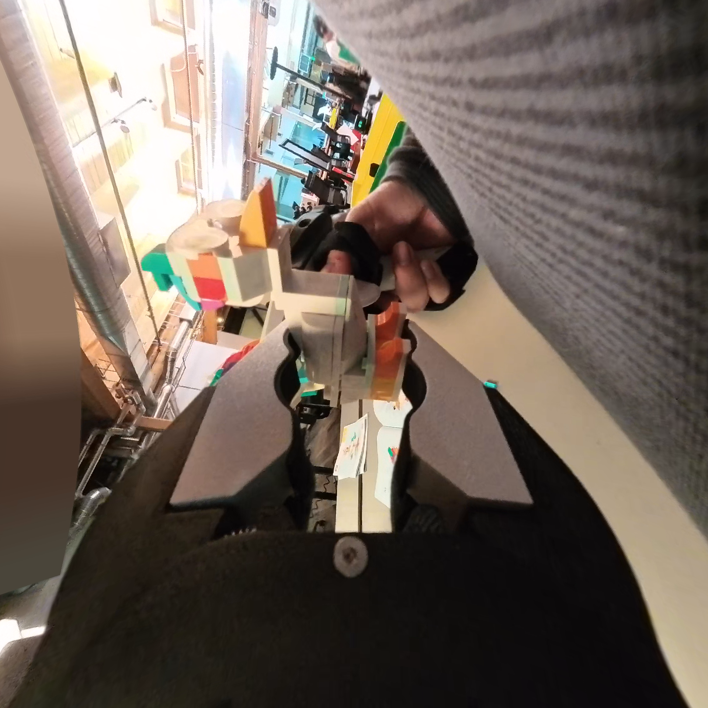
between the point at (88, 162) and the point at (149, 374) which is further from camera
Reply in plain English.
Comparing the point at (149, 374) and the point at (88, 162), the more distant object is the point at (149, 374).
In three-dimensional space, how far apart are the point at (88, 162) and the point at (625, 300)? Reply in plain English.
From the point at (88, 162) to the point at (625, 300) it is 5217 mm.
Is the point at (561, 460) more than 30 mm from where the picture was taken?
yep
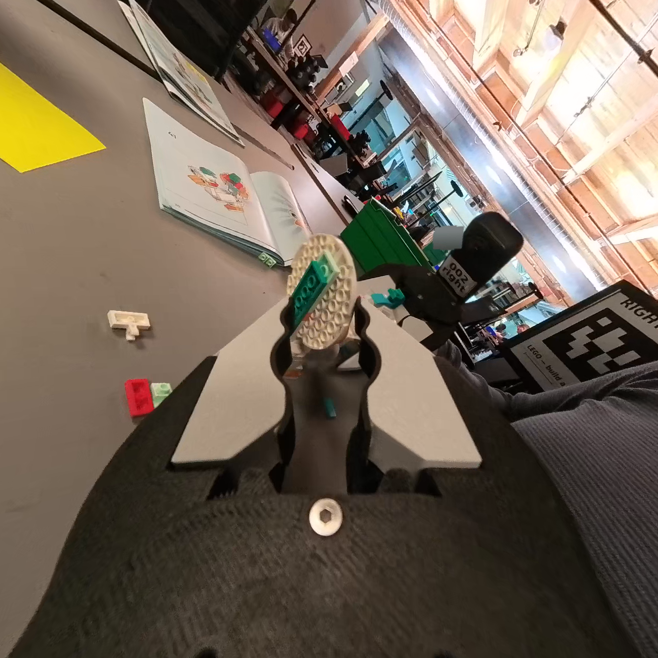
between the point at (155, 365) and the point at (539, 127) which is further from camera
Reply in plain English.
Comparing the point at (539, 127) and the point at (155, 365), the more distant object is the point at (539, 127).
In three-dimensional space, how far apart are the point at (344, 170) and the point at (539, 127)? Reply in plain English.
From the point at (344, 170) to the point at (539, 127) it is 3834 mm.
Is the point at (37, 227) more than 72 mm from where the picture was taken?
yep
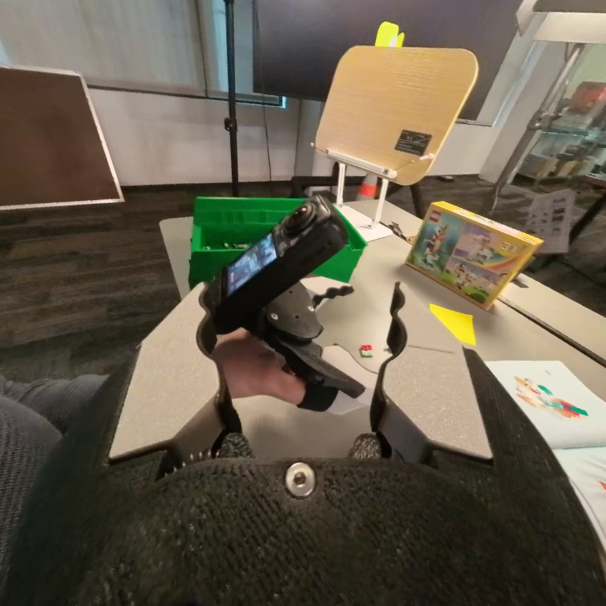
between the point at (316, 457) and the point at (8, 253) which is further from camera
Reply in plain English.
Comparing the point at (8, 253) and the point at (316, 457), the more distant object is the point at (8, 253).
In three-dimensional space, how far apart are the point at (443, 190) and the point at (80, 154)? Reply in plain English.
From the point at (443, 190) to the point at (80, 154) it is 4180 mm.
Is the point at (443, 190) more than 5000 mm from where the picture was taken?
nope
